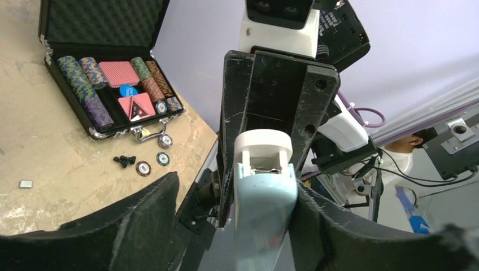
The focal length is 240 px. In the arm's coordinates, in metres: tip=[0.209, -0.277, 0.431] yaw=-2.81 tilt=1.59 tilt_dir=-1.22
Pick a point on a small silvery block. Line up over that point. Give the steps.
Small silvery block: pixel (25, 184)
Going straight down, the gripper lands at: (230, 177)
Offset right in the picture ≈ -0.084 m
Offset up in the picture ≈ 0.135 m (measured in the arm's xy plane; from this camera angle, the point appears below the landing spot)
Picture right, in the arm's axes = (cos(yaw), sin(yaw)) = (cos(-2.81), sin(-2.81)) = (-0.946, -0.326)
Picture up, in the arm's axes = (-sin(yaw), cos(yaw)) = (0.326, -0.946)
Move = offset right × picture right + offset up × picture up = -0.084 × (-0.946, -0.326) + 0.135 × (0.326, -0.946) = (0.123, -0.100) m
Target = tip + move = (0.209, -0.277) + (0.123, -0.100) = (0.332, -0.377) m
Length of the move = √(0.123² + (-0.100)²) = 0.159 m
Lined up before moving (within 0.02 m)? 0.159 ≥ 0.02, so no
